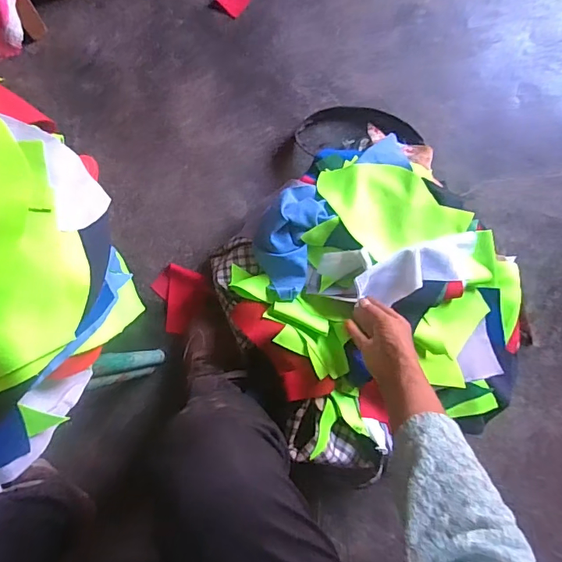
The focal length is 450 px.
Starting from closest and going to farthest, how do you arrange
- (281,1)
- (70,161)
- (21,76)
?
(70,161)
(21,76)
(281,1)

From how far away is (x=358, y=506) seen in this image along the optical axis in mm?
803

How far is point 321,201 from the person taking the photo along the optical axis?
2.283 ft

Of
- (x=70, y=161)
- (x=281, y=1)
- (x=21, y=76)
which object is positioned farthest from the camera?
(x=281, y=1)

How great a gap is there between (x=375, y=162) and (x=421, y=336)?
27.9cm

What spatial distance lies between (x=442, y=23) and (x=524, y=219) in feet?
1.289

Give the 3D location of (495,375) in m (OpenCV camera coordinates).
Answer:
(0.328, 0.145, 0.761)

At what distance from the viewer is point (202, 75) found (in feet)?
2.569

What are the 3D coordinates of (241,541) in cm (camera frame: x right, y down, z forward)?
(-2.9, 17.8, 32.2)

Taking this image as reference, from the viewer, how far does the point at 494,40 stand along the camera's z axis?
87.7 cm

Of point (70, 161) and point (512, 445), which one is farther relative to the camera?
point (512, 445)

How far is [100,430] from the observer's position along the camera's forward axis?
0.724m

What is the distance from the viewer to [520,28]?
34.71 inches

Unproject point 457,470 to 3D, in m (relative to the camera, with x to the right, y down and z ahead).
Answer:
(0.153, 0.166, 0.432)

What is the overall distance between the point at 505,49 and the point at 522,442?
0.706 meters

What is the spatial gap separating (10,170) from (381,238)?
1.740ft

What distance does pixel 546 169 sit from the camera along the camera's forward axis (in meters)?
0.876

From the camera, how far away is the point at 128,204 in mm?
732

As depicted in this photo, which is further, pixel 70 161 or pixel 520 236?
pixel 520 236

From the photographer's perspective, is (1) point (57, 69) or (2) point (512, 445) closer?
(1) point (57, 69)

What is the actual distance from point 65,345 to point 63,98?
57.9 cm

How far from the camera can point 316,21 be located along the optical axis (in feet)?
2.684

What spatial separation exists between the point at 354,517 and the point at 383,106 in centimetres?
71.7
